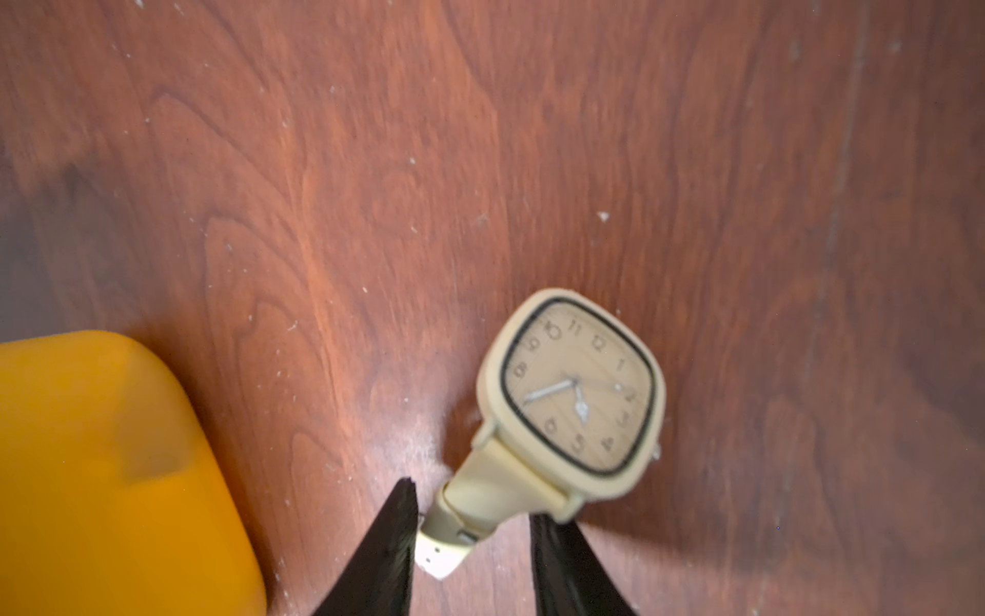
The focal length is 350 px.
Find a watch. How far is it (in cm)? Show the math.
Pixel: (569, 383)
Edge pixels: (481, 426), (635, 484)
Span in pixels = √((635 − 481)² + (484 − 426)²) = 165 px
True span ≈ 2.8 cm
Depth = focal length × true span / span in pixels = 350 × 2.8 / 165 = 5.9 cm
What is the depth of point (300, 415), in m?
0.117
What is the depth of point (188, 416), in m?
0.130
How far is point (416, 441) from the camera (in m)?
0.104
